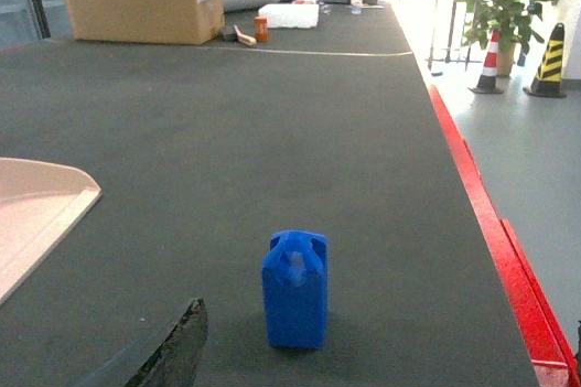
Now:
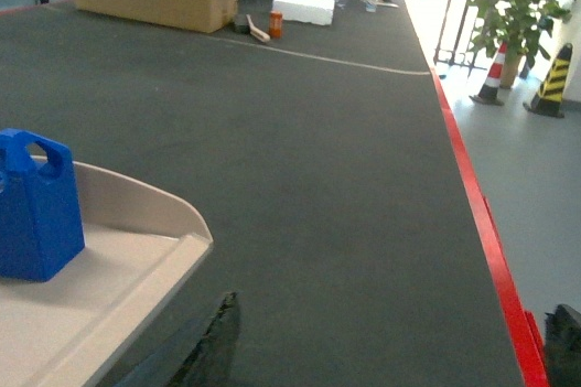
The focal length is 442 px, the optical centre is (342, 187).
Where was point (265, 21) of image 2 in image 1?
[251, 29]
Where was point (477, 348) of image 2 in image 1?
[454, 250]
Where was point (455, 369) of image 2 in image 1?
[432, 267]
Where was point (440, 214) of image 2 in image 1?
[421, 157]
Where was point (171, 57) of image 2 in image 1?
[163, 66]
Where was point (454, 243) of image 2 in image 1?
[435, 177]
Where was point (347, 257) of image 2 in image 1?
[330, 195]
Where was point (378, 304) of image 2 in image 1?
[359, 226]
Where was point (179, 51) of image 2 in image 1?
[170, 60]
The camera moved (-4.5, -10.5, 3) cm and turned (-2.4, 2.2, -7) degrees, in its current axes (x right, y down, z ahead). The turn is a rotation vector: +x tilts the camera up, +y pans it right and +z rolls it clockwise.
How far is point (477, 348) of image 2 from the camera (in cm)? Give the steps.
Match in image 1: (454, 250)
Lens distortion: small
With the camera's turn undone = (454, 250) rotated by (2.4, -2.2, 7) degrees = (428, 243)
Disparity in y = 243 − 348 = -105 px
Pixels from centre = 243 − 187 = 56 px
Depth = (focal length × move down − pixels from centre × move ahead) / disparity = (442 × (-10.5) − 56 × 3) / (-105) = (-4641 − 168) / (-105) = -4809 / (-105) = 45.8 cm
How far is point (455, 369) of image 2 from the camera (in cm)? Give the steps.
Match in image 1: (432, 267)
Lens distortion: small
With the camera's turn undone = (432, 267) rotated by (2.4, -2.2, 7) degrees = (405, 257)
Disparity in y = 257 − 369 = -112 px
Pixels from centre = 257 − 187 = 70 px
Depth = (focal length × move down − pixels from centre × move ahead) / disparity = (442 × (-10.5) − 70 × 3) / (-112) = (-4641 − 210) / (-112) = -4851 / (-112) = 43.3 cm
